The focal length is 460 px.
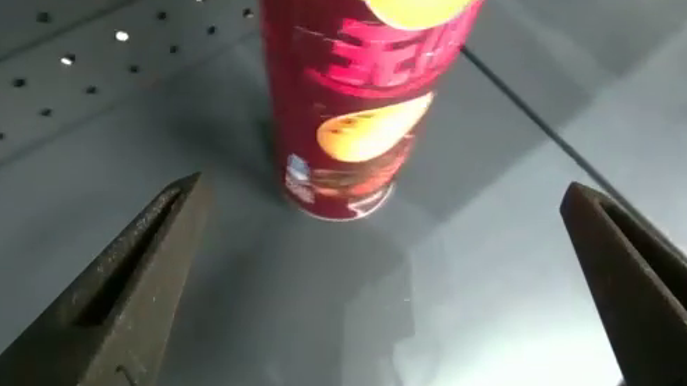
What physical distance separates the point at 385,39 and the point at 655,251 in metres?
0.08

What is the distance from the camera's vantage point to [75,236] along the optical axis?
0.730 ft

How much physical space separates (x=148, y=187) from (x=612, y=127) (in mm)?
278

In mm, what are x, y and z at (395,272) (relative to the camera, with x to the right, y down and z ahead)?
(27, 41, 232)

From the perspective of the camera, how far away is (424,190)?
0.25 meters

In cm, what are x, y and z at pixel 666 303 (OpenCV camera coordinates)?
(6.0, 2.0, 8.2)

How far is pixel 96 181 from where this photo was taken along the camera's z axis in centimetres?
23.6

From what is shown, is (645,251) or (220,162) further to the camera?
(220,162)

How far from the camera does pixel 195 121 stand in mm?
258

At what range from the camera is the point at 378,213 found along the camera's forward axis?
0.24m

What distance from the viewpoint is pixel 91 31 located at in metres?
0.22

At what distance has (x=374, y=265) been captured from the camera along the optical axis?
232 mm

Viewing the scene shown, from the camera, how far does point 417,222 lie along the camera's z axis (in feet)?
0.81

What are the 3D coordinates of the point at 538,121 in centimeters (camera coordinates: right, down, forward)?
(12.1, -4.4, 28.5)

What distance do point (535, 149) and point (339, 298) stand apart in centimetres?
15.0

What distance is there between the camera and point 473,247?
0.24 metres

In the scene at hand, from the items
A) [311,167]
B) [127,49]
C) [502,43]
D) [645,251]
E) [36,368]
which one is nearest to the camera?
[36,368]

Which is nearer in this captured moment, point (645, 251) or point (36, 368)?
point (36, 368)

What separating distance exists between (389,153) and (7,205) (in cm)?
19.0

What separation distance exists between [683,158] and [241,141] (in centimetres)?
27.1

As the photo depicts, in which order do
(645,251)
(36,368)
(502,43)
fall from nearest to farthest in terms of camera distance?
(36,368), (645,251), (502,43)

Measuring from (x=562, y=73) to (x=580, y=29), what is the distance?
0.149 ft

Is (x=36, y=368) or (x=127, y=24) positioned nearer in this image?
(x=36, y=368)
